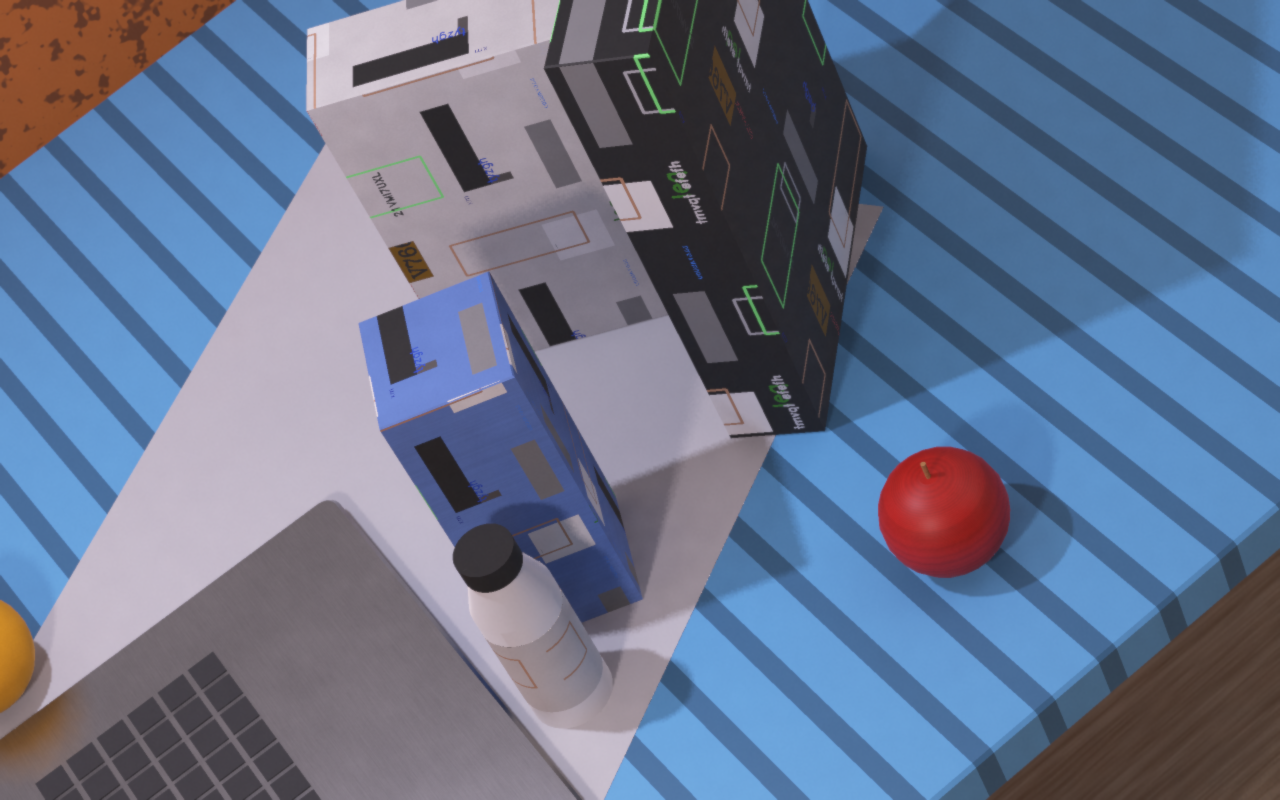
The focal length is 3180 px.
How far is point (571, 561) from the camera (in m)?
1.538
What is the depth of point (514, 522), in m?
1.509
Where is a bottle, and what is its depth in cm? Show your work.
Position in the image: (532, 628)
Edge pixels: (492, 648), (567, 601)
Span in the image = sqrt((567 - 492)^2 + (648 - 601)^2) = 89 px
Physical span: about 4.2 cm
Distance = focal length * physical span / span in the image = 3180 * 4.2 / 89 = 150.1 cm
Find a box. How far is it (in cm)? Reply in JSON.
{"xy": [475, 161], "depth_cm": 158.7}
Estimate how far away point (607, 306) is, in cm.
167.4
